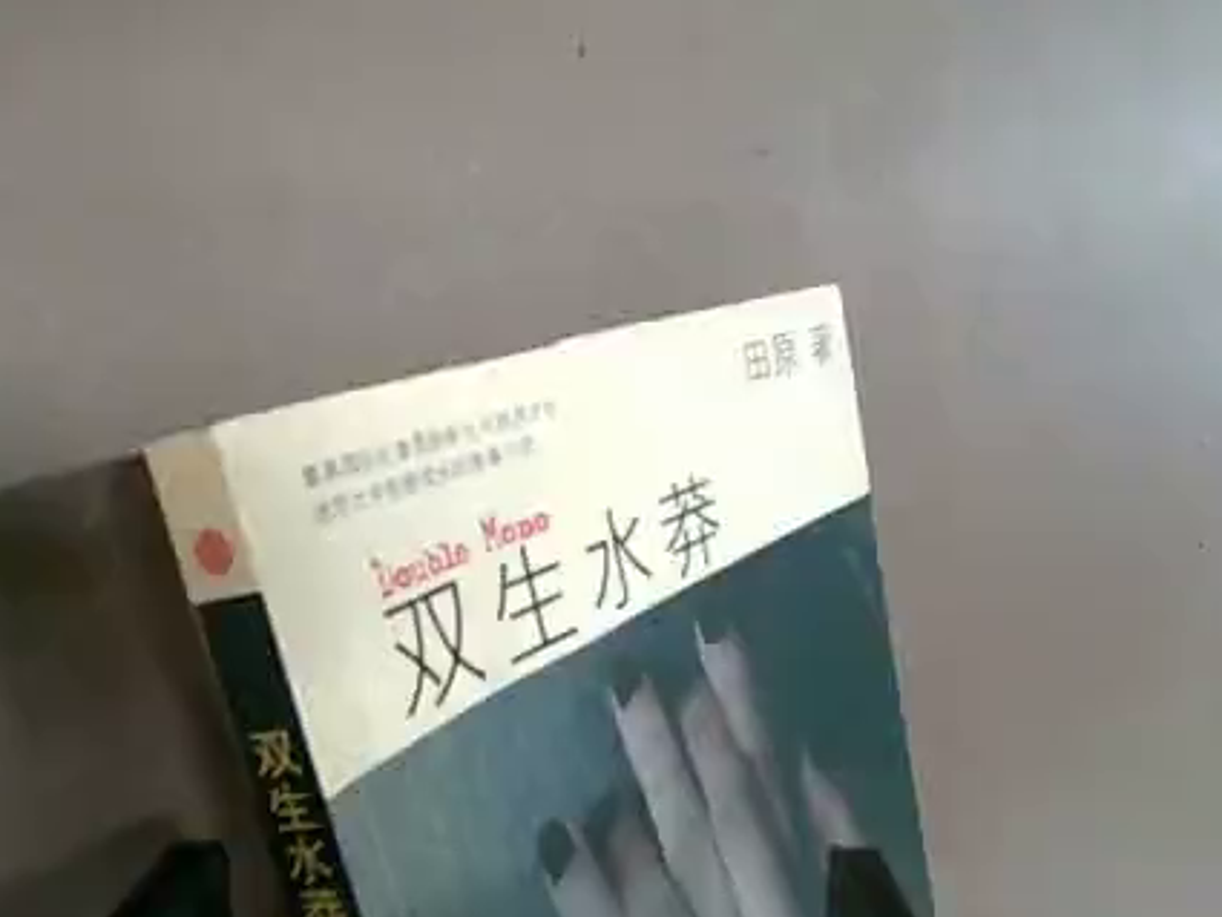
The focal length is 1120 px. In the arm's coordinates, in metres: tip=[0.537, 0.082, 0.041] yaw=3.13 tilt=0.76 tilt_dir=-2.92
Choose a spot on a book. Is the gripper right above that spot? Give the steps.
Book: pixel (541, 610)
Spot straight below the gripper: (485, 854)
Offset right in the image ≈ 0.016 m
Offset up in the image ≈ 0.035 m
Image right, in the arm's axes = (cos(yaw), sin(yaw)) = (cos(3.13), sin(3.13)) = (-1.000, 0.012)
Image up, in the arm's axes = (-sin(yaw), cos(yaw)) = (-0.012, -1.000)
Move = offset right × image right + offset up × image up = 0.016 × (-1.000, 0.012) + 0.035 × (-0.012, -1.000) = (-0.016, -0.035) m
Target = tip + move = (0.537, 0.082) + (-0.016, -0.035) = (0.521, 0.047) m
Length of the move = √((-0.016)² + (-0.035)²) = 0.038 m
Lined up (within 0.02 m)? 0.038 ≥ 0.02, so no
